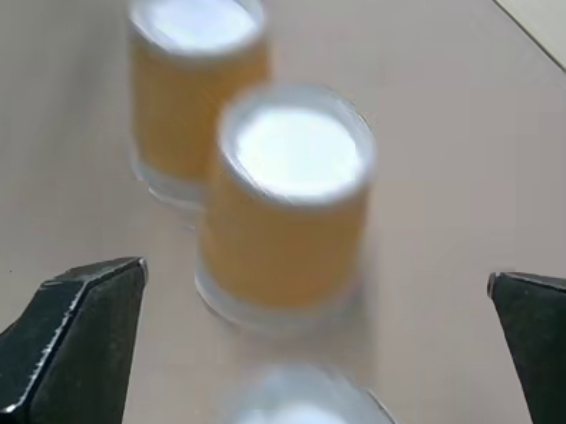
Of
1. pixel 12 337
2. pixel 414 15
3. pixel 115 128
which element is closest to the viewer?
pixel 12 337

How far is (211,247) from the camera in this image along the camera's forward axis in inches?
8.70

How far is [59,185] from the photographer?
0.26 metres

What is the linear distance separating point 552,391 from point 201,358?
155 millimetres

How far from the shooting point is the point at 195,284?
0.777 feet

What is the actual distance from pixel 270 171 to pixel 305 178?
0.47 inches

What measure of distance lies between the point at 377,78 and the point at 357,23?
52mm

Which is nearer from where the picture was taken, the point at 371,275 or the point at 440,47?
the point at 371,275

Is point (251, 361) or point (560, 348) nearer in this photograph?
point (560, 348)

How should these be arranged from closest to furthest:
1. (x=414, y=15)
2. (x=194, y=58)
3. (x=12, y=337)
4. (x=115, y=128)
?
(x=12, y=337) → (x=194, y=58) → (x=115, y=128) → (x=414, y=15)

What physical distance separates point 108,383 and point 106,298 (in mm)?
12

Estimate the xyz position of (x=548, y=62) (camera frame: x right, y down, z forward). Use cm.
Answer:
(16.5, -9.3, 35.7)

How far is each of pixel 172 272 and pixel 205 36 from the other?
0.10 m

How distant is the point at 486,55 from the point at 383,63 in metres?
0.07

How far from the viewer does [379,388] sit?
0.21 m

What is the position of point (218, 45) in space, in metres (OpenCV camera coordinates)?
(-0.024, -0.062, 0.214)

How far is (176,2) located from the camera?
0.734 feet

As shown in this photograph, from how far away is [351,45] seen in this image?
0.35 meters

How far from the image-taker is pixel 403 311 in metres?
0.24

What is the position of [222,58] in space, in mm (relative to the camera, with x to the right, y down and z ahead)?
(-22, -57, 214)

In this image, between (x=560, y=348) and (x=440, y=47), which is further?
(x=440, y=47)

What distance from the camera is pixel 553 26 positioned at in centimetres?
38.0

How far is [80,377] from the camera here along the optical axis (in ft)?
0.23
